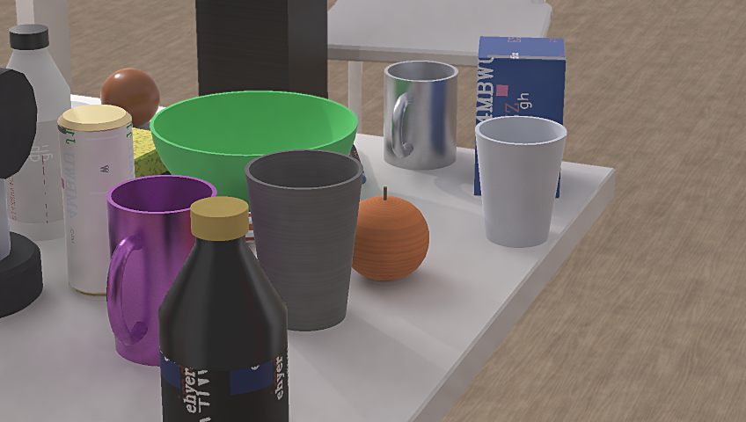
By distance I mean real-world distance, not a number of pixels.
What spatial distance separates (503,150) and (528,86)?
4.84 inches

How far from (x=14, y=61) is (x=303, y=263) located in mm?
311

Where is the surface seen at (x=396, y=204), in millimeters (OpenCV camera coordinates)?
(17, -5, 1220)

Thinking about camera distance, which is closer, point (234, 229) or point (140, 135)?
point (234, 229)

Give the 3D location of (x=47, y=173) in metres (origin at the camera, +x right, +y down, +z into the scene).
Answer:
(-0.256, -0.029, 1.291)

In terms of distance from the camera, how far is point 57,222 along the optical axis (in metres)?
1.31

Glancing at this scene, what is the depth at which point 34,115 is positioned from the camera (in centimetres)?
117.7

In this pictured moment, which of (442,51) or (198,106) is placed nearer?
(198,106)

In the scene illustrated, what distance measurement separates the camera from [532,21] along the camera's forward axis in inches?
126.25

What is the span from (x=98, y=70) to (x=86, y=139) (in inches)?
133.65

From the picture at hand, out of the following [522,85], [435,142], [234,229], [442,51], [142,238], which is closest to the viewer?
[234,229]

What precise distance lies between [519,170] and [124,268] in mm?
354

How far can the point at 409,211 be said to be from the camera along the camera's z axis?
1.22m

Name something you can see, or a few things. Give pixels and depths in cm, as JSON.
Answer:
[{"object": "bottle", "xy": [223, 327], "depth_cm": 83.9}]

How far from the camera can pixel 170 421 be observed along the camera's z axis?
872 mm

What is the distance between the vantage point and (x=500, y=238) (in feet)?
4.27

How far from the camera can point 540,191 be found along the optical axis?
4.202 feet

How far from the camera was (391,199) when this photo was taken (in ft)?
4.03
